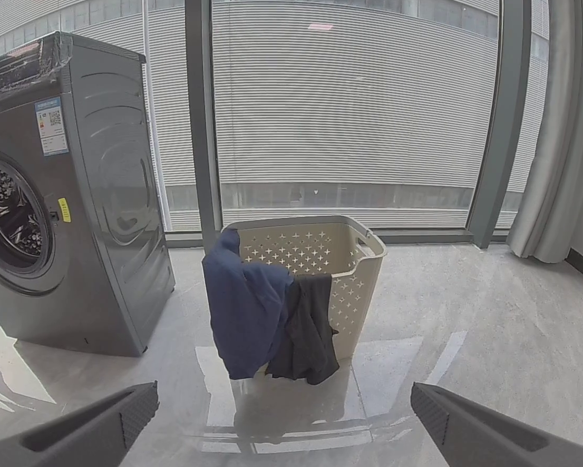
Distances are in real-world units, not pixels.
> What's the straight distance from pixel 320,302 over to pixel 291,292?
around 7.3 cm
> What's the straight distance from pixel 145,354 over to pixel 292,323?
around 50.2 cm
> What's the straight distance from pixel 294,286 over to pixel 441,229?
around 131.2 cm
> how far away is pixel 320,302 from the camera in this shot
around 56.7 cm
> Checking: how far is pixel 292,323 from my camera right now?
around 54.9 cm
